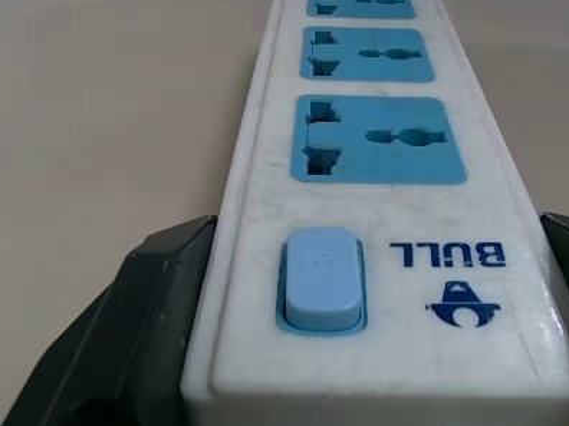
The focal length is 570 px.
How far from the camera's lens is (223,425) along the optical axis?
0.075 m

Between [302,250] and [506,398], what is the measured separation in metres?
0.034

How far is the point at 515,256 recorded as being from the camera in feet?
0.284

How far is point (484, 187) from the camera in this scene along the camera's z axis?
0.332ft

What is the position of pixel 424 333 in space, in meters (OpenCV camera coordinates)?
(0.019, 0.016, 0.076)

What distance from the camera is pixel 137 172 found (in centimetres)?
17.0

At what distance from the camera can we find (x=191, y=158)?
17.3 cm

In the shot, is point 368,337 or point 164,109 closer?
point 368,337

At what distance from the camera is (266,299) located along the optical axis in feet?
0.268

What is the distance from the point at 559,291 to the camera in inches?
3.18

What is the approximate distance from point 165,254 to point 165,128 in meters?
0.113

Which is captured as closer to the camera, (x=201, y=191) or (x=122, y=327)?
(x=122, y=327)

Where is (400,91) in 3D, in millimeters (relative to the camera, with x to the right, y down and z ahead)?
(27, -29, 132)

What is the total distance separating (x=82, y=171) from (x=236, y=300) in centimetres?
10.9

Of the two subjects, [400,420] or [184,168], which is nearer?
[400,420]

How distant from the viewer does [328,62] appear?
146 mm

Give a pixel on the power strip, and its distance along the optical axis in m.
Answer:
(380, 221), 0.094 m

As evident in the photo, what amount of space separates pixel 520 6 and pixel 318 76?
155mm
